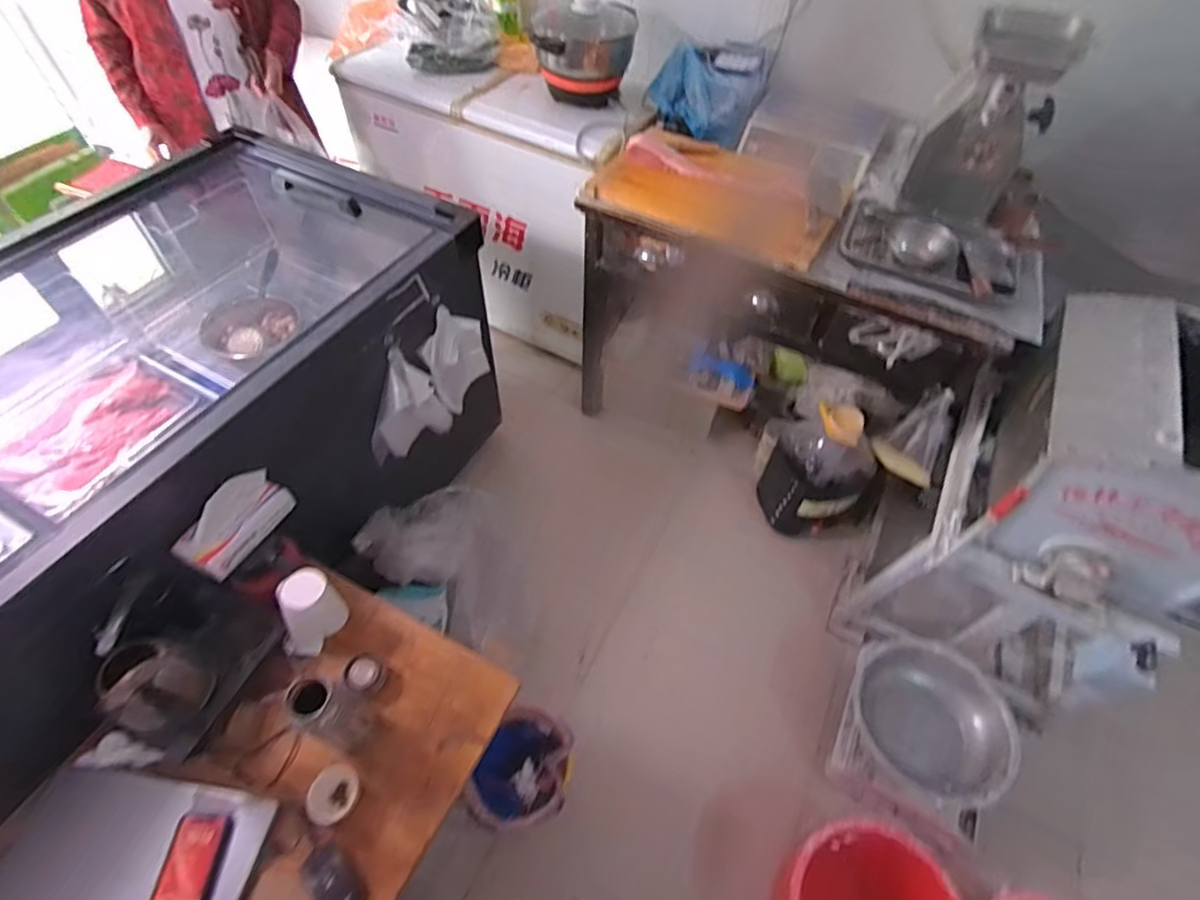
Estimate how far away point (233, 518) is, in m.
0.958
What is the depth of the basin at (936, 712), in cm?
137.7
